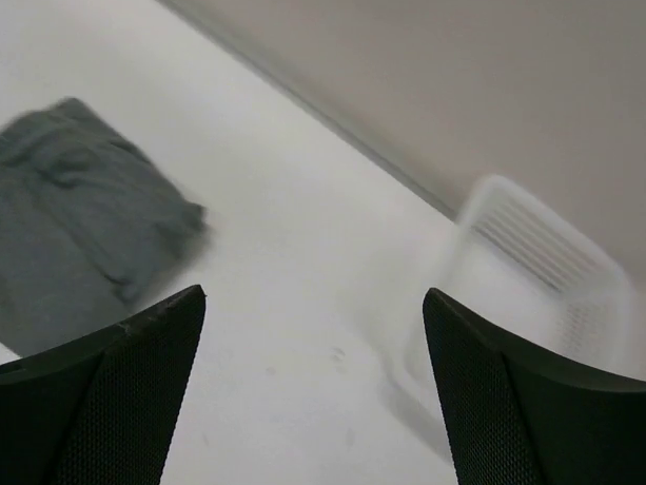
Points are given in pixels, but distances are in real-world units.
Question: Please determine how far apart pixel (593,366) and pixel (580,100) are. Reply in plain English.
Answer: Somewhere around 34.0 cm.

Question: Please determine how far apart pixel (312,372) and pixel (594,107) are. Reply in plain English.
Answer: Somewhere around 44.3 cm.

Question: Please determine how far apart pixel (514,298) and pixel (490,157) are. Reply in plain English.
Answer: Somewhere around 22.5 cm.

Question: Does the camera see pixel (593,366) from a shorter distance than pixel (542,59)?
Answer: No

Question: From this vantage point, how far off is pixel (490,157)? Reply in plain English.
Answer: Depth: 58.1 cm.

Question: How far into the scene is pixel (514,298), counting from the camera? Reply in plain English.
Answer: Pixel (514,298) sits about 64.0 cm away.

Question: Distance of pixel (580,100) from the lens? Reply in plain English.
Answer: It's roughly 45.8 cm from the lens.

